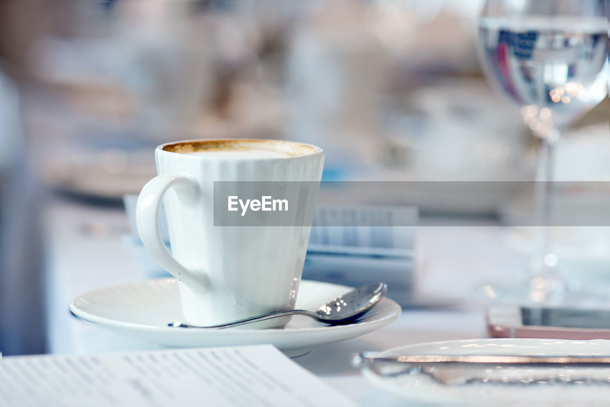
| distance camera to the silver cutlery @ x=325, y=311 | 48.1 centimeters. |
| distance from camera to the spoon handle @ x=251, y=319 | 44.8 centimeters. |
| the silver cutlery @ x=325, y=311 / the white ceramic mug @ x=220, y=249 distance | 6.6 centimeters. |
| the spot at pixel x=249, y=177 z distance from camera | 43.8 centimeters. |
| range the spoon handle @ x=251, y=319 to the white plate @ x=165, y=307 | 6.9 centimeters. |
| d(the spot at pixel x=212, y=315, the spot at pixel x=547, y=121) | 27.3 centimeters. |
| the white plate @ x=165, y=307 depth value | 49.8 centimeters. |
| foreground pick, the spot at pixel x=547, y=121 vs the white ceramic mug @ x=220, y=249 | The white ceramic mug @ x=220, y=249. |
